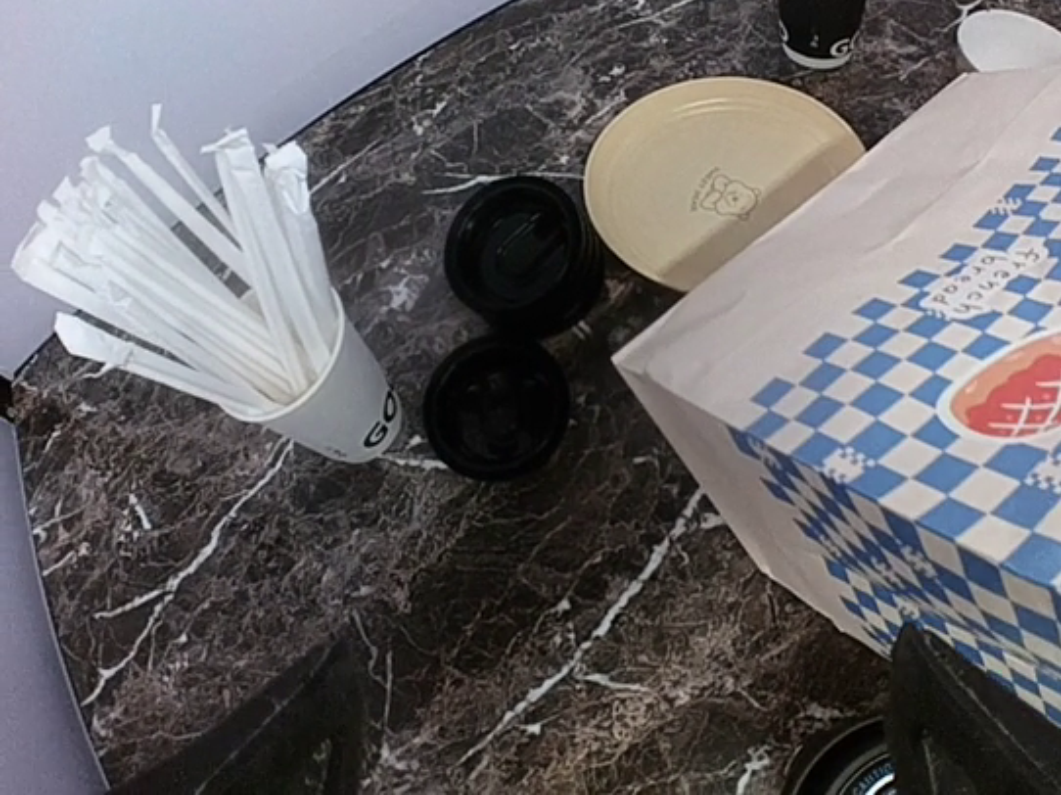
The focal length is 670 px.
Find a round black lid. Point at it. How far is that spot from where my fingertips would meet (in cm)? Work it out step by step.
Where the fingertips would meet: pixel (626, 683), depth ≈ 9.2 cm
Round black lid: pixel (498, 394), depth ≈ 40.4 cm
Ahead = object depth − fingertip depth = 40.4 − 9.2 = 31.2 cm
Right of the fingertips ≈ -7.1 cm
Down from the fingertips ≈ -1.3 cm
Straight-line distance = √(ahead² + right² + down²) = √(31.2² + (-7.1)² + (-1.3)²) = 32.0 cm
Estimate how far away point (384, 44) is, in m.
0.597
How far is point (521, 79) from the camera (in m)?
0.558
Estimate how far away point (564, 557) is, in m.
0.359
